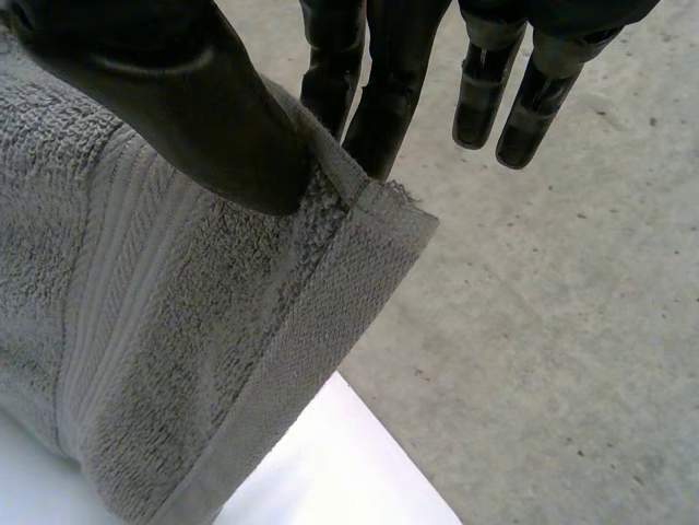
Of the two, pixel (292,34) and pixel (509,509), the one nearest the camera is pixel (509,509).
Pixel (324,391) is at a depth of 660 mm.
distance from pixel (324,391) to pixel (400,365) is roughly 132 mm
Measured from the camera, pixel (549,486) is 623 mm away.
Taking depth into account, pixel (549,486) and pixel (516,375) are 164 mm apart.
Between pixel (509,509) and pixel (401,383), the distance is 242 mm.
Pixel (400,365) lies at roughly 704 mm from the camera.
